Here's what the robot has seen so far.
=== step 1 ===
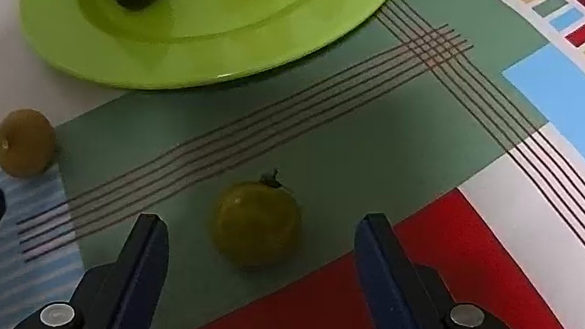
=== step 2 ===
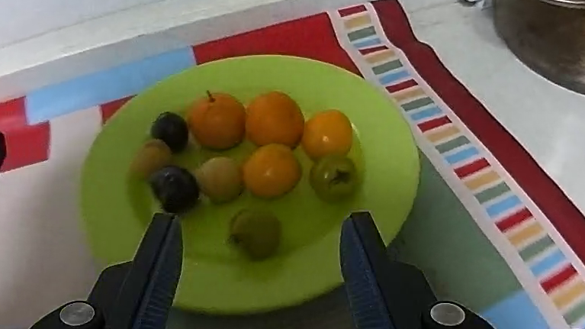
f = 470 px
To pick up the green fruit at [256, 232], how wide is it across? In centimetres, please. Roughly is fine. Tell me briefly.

roughly 3 cm

